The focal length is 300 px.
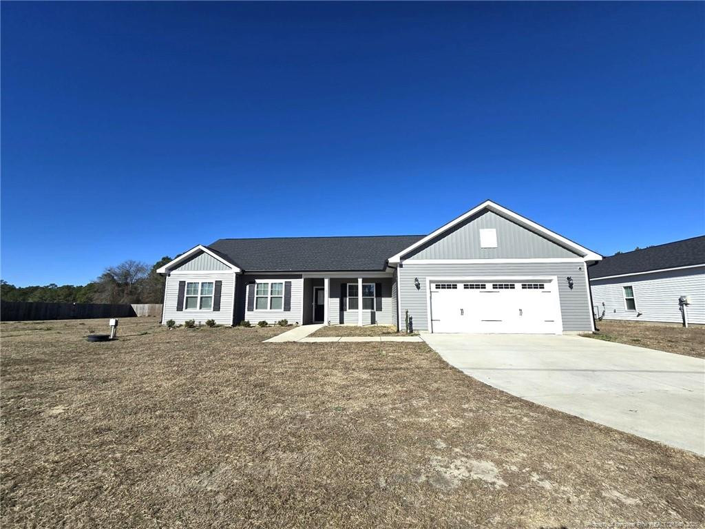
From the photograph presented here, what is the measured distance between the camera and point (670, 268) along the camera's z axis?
688 inches

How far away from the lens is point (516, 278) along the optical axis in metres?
13.1

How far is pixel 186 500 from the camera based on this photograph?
2.46 m

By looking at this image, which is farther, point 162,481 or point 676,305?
point 676,305

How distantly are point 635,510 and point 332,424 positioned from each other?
294 cm

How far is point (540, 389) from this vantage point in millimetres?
5398

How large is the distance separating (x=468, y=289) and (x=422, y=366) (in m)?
7.23

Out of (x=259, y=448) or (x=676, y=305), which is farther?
(x=676, y=305)

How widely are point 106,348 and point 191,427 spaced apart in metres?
8.06

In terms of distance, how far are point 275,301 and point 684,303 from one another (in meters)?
22.6

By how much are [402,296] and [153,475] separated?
1144 cm

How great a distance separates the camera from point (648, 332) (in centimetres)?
1373

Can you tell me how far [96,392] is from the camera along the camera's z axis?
520 centimetres

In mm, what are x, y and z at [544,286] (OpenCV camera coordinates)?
(8348, 941, 13078)

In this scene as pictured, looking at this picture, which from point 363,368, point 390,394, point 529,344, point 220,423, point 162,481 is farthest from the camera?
point 529,344

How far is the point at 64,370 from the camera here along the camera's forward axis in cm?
672

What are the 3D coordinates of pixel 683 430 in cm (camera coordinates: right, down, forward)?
(414, 207, 378)

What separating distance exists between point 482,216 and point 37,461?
14.7m

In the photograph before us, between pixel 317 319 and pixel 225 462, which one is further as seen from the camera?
pixel 317 319

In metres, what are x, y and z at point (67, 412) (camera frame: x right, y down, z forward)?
(-4.05, 2.11, 4.29)

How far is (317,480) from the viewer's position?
8.97 ft

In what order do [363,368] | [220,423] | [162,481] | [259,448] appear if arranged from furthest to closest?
[363,368] > [220,423] > [259,448] > [162,481]

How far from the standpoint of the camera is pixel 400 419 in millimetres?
4070
